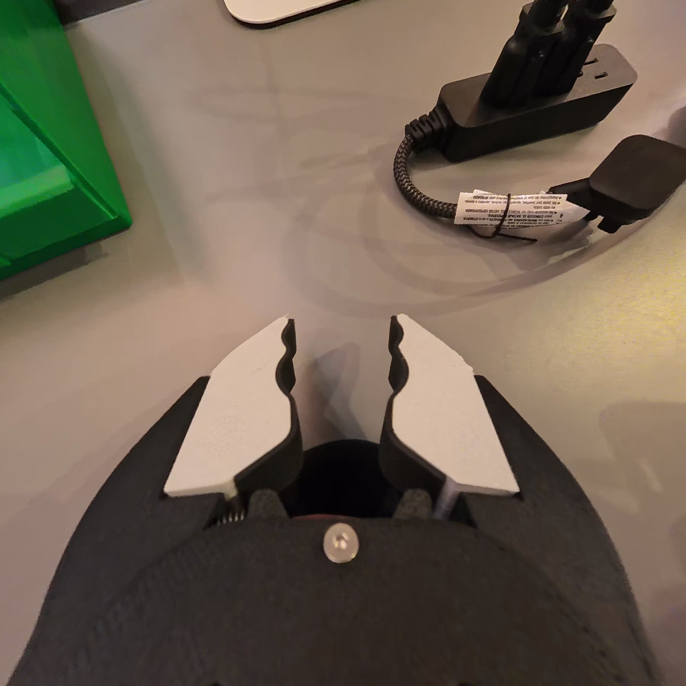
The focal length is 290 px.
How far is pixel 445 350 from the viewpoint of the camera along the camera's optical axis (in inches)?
3.98

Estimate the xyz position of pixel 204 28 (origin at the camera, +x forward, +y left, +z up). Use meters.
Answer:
(0.232, 0.112, 0.254)

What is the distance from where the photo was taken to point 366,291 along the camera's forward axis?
0.554ft

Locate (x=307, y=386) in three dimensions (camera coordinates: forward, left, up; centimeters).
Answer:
(15.6, 1.9, -2.3)

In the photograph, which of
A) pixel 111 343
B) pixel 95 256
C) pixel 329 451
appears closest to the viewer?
pixel 329 451

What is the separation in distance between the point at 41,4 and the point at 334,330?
0.30 meters

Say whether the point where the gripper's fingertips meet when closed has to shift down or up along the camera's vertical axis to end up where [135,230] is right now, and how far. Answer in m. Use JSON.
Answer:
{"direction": "up", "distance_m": 0.061}

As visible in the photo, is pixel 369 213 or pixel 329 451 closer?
pixel 329 451

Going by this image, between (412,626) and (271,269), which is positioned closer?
(412,626)

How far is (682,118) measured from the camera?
0.647 feet

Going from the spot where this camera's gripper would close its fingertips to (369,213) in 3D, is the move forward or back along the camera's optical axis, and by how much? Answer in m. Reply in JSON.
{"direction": "forward", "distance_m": 0.040}

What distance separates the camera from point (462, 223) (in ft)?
0.56

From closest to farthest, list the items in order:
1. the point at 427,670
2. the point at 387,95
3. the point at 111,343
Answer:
the point at 427,670 → the point at 111,343 → the point at 387,95

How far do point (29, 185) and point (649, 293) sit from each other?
1.081 ft

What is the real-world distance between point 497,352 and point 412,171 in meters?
0.13

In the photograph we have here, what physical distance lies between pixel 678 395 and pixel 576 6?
21.5 cm

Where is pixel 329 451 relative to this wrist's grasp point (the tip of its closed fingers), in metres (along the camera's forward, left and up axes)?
(0.000, 0.007, -0.065)

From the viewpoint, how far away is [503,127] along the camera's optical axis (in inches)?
6.93

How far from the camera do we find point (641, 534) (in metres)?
0.13

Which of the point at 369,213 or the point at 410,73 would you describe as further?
the point at 410,73

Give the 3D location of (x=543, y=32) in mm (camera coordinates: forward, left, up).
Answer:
(141, -98, 152)

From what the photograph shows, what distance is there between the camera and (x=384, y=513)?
0.441 ft

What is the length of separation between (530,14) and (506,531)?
0.23 m

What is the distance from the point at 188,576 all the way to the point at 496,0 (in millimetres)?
394

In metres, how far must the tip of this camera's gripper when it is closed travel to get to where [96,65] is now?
0.29

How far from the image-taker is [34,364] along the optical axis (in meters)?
0.16

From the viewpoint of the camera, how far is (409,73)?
0.21 metres
